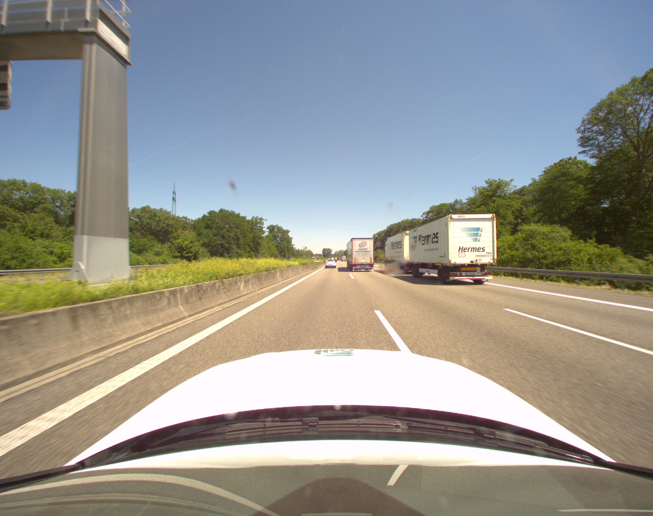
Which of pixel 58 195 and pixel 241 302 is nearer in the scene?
pixel 241 302

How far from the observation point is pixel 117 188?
20.6ft

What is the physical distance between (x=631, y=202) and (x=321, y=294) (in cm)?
4478

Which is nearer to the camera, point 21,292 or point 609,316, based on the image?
point 21,292

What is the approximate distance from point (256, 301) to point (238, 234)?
58.5 m

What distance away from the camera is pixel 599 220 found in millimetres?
39674

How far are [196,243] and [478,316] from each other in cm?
4977

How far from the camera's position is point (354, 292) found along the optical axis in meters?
11.1

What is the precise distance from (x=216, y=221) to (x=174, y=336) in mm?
60412

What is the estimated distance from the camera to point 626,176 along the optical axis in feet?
109

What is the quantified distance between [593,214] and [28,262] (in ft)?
230

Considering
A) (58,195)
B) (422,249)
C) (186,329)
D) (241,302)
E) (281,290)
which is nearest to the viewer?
(186,329)

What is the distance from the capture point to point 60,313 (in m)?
3.76

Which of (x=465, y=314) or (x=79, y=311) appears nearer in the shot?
(x=79, y=311)

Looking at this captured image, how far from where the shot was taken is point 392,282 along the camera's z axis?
1556 centimetres

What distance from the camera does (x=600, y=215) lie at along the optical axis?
1501 inches

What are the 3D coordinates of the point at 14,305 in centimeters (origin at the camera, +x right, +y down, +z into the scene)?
(-441, 68, 341)

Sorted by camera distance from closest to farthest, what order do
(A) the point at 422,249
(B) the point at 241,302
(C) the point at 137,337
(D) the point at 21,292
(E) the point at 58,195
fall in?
(D) the point at 21,292 → (C) the point at 137,337 → (B) the point at 241,302 → (A) the point at 422,249 → (E) the point at 58,195

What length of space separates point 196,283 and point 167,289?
139cm

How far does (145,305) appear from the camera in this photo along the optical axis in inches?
212

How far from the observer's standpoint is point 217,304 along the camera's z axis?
8093 mm

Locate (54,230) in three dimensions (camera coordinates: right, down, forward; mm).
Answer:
(-37230, -3511, 32914)

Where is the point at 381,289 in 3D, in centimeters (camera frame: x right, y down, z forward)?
(245, 159, 1183)
